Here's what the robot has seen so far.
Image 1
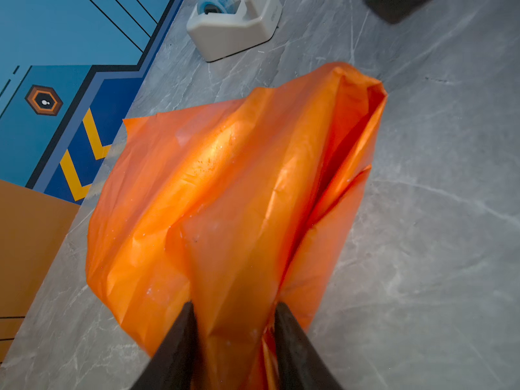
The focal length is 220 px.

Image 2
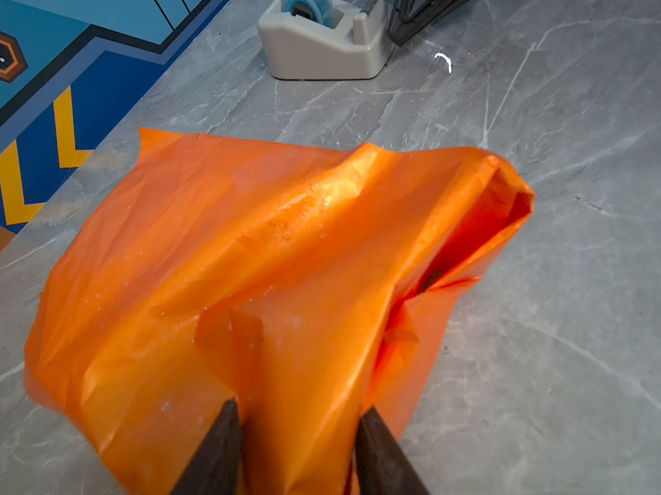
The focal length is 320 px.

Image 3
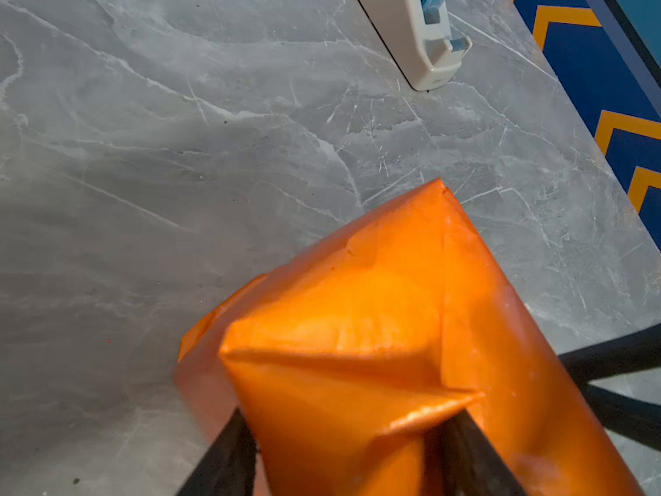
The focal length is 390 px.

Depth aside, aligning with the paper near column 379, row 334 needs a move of one centimetre right and two centimetres up.
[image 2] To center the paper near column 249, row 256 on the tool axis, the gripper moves two centimetres left and three centimetres up.
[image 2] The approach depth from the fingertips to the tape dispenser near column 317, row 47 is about twenty-five centimetres.
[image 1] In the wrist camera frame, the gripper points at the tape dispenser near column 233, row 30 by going up.
